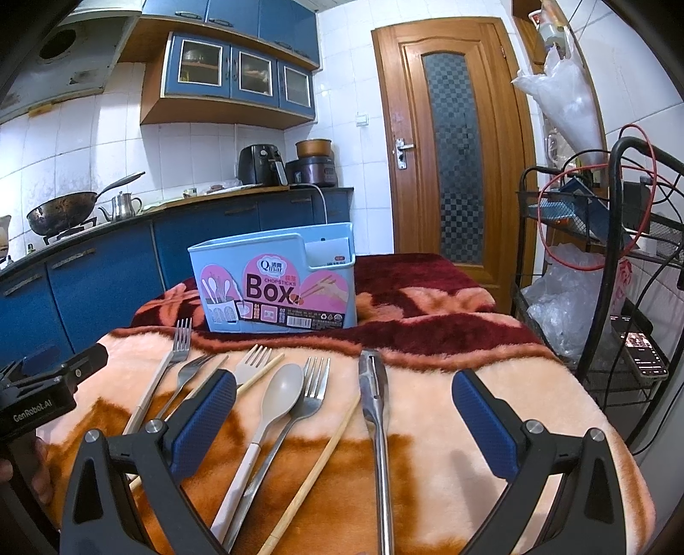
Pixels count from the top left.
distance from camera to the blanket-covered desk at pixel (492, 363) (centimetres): 19
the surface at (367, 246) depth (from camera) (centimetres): 169
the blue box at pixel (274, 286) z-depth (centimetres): 26
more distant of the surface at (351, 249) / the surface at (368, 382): surface at (351, 249)
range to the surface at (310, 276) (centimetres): 26
